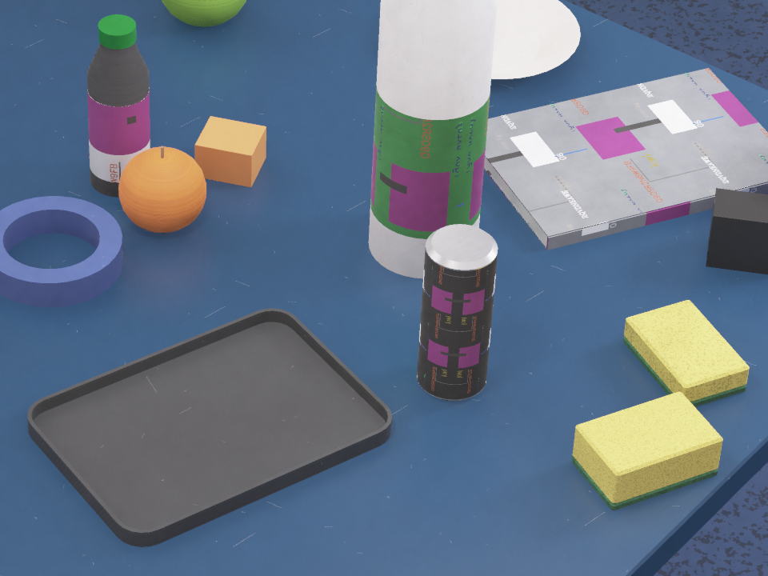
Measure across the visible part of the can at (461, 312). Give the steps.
Physical size ~ 5.2 cm
Opposite edges: (421, 310), (491, 314)
Size in the image = sqrt((491 - 421)**2 + (314 - 310)**2) = 70 px
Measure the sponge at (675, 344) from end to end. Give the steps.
Physical size ~ 9.2 cm
Opposite edges: (647, 312), (723, 397)
Size in the image = sqrt((723 - 647)**2 + (397 - 312)**2) = 114 px
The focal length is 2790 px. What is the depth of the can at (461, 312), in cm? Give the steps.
Distance from the camera = focal length * physical size / size in the image = 2790 * 5.2 / 70 = 207.3 cm
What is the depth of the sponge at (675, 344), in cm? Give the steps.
Distance from the camera = focal length * physical size / size in the image = 2790 * 9.2 / 114 = 225.2 cm
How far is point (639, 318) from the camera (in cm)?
214.6
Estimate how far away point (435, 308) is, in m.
2.046
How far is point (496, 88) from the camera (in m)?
2.422
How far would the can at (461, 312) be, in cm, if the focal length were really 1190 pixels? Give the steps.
Distance from the camera = focal length * physical size / size in the image = 1190 * 5.2 / 70 = 88.4 cm
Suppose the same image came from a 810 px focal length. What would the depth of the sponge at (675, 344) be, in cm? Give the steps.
Distance from the camera = focal length * physical size / size in the image = 810 * 9.2 / 114 = 65.4 cm
